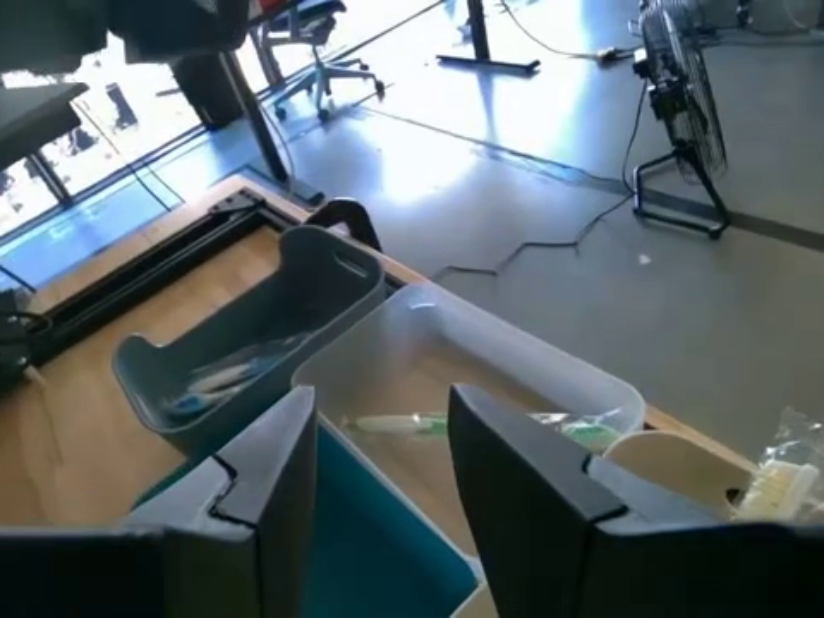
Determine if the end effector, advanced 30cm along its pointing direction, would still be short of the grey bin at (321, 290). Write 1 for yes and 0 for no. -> 1
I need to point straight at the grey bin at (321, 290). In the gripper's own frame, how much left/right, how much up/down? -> Left 0.027m, down 0.109m.
